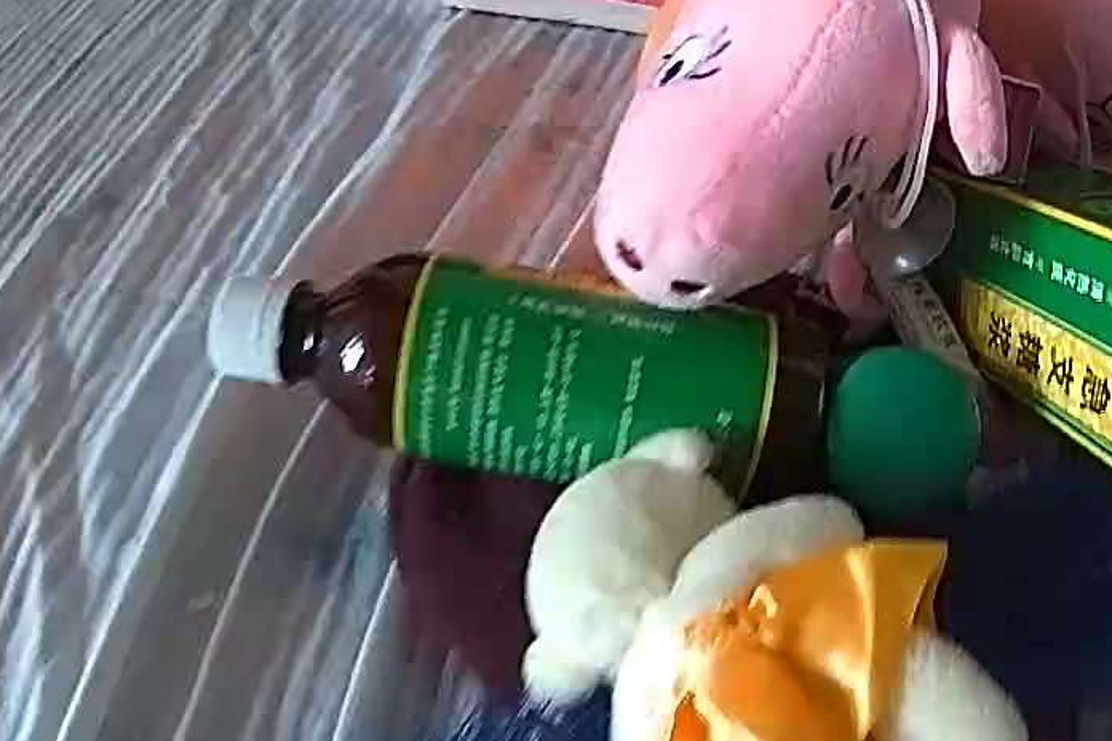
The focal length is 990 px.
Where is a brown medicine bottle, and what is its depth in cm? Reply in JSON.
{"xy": [457, 363], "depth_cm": 21.6}
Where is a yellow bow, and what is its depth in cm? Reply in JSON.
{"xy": [786, 679], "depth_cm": 16.5}
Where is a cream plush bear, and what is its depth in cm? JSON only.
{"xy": [644, 550], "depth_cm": 19.2}
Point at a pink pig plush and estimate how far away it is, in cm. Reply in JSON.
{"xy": [804, 59], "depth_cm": 18.1}
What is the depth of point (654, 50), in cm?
21.7
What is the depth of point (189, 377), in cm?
28.1
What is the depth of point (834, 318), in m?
0.26
